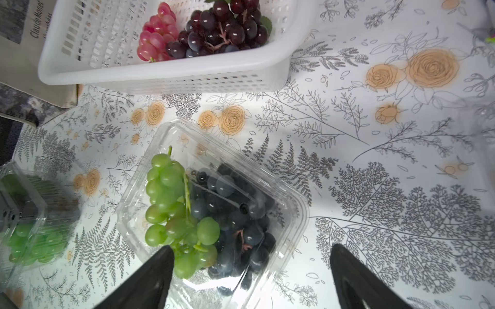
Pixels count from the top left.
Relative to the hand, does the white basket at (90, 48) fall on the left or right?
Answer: left
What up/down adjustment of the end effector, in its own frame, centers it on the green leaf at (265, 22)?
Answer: up: 13.2 centimetres
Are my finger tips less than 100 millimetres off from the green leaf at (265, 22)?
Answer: nope
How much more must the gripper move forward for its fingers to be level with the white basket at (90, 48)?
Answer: 23.7 centimetres
